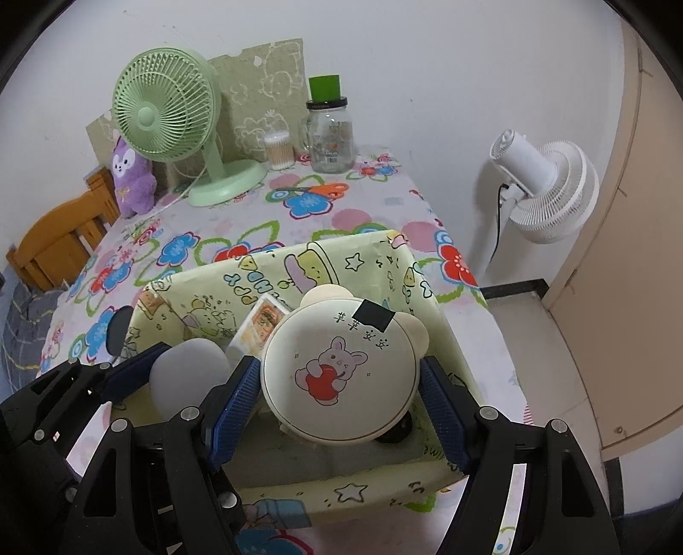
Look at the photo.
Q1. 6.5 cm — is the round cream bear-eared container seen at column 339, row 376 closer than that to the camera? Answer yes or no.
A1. No

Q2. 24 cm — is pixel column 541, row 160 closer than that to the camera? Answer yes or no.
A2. No

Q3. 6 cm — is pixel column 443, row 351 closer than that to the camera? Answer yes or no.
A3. No

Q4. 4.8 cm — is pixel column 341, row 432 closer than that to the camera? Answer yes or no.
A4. No

